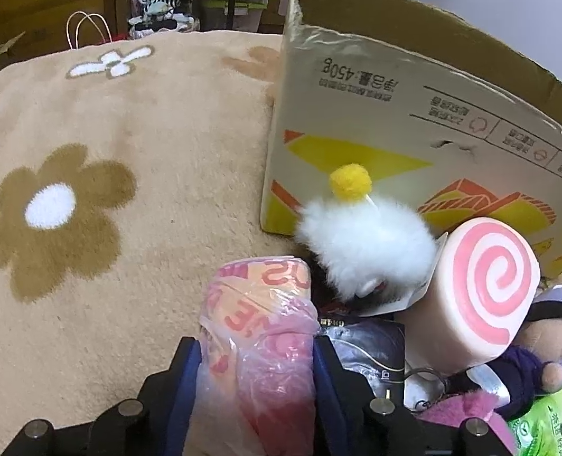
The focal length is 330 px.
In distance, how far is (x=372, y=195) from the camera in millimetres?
132

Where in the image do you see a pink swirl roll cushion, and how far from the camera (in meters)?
[482, 287], 0.116 meters

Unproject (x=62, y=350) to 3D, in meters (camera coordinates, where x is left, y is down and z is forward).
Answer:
(0.099, 0.054, 0.116)

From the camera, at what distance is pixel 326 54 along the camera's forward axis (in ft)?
0.30

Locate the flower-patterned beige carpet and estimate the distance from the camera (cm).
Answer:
(49,203), 16.3 cm

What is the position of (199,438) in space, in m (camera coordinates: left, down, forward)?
(0.026, 0.069, 0.089)

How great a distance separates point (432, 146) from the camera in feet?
0.38

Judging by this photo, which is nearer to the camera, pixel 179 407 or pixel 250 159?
pixel 179 407

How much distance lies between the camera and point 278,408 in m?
0.09

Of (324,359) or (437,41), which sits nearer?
(324,359)

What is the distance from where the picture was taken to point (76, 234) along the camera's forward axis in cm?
15.4

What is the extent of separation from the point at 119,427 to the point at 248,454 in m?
0.05

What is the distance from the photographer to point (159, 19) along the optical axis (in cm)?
97.0

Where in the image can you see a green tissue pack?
(545,430)

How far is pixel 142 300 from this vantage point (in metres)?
0.14

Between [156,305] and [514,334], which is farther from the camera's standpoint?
[156,305]

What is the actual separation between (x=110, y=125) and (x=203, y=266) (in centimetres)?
14.4

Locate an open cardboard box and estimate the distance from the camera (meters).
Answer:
(429, 129), 0.110 meters

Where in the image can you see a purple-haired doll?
[556,345]

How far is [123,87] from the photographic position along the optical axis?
0.25 metres

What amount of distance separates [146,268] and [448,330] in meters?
0.14

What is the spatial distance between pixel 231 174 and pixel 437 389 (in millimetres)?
167

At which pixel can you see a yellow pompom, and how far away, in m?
(350, 181), 0.123 m
